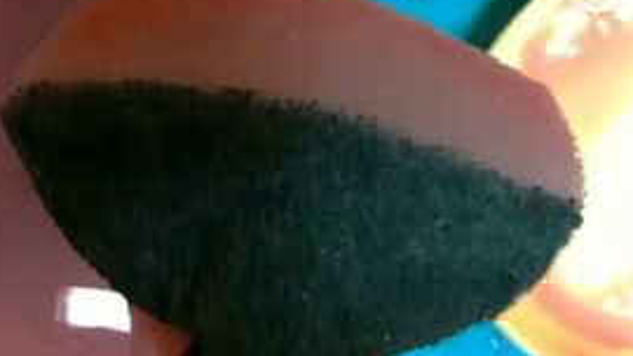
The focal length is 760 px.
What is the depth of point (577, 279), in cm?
29.9
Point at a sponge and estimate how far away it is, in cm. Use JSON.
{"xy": [305, 172], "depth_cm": 6.5}
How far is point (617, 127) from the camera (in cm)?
27.8
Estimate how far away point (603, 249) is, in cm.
29.6
